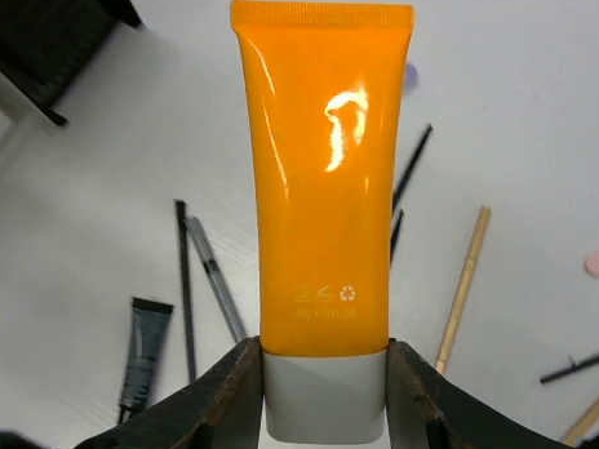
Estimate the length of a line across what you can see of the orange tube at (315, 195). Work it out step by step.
True size ≈ 8.9 cm
Edge pixels: (310, 356), (322, 4)
Size in the image = √((322 - 310)² + (356 - 4)²) = 352 px
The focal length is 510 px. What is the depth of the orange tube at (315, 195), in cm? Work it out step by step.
Depth = focal length × true size / size in the image = 510 × 8.9 / 352 = 12.9 cm
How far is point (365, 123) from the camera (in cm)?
12.4
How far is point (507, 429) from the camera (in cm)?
8.1
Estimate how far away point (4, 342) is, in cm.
35.2
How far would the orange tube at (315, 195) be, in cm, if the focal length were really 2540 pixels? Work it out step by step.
Depth = focal length × true size / size in the image = 2540 × 8.9 / 352 = 64.2 cm
